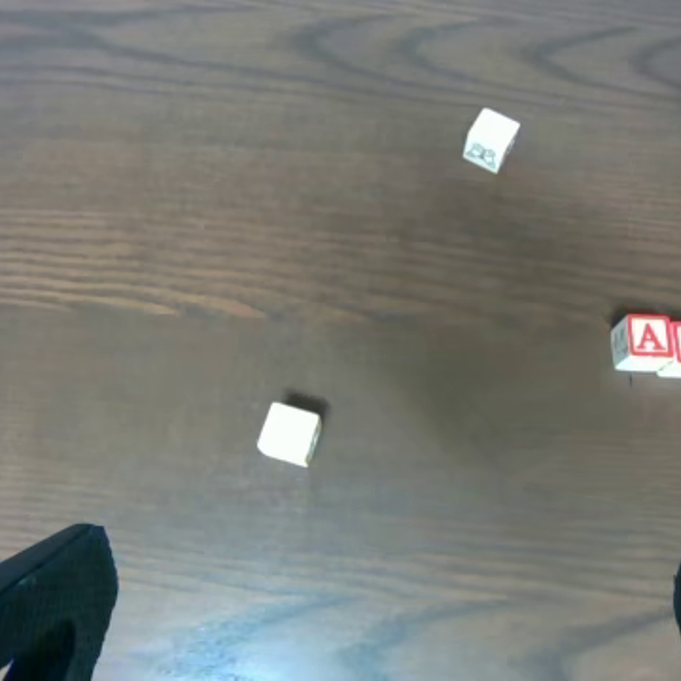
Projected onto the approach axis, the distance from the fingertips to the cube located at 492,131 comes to 408mm.
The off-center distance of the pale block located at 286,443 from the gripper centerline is 64mm left.
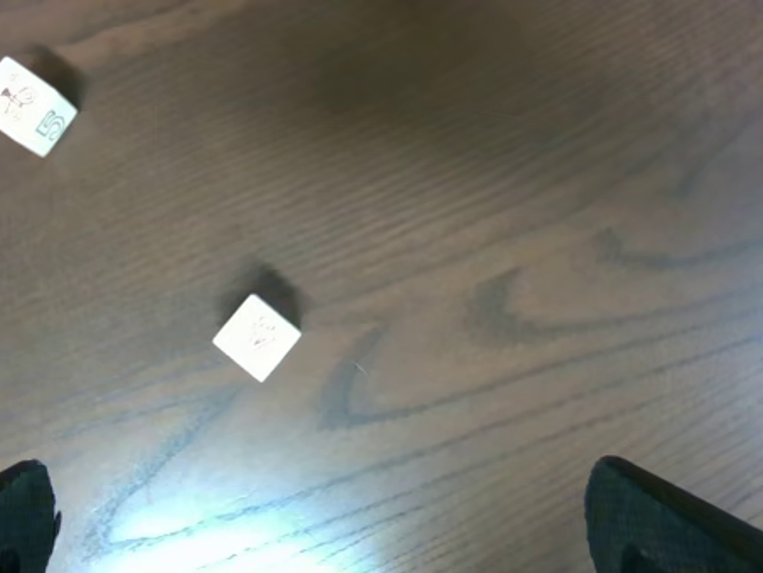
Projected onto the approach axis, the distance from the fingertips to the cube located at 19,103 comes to 196mm.
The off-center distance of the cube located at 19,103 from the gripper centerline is 138mm left.
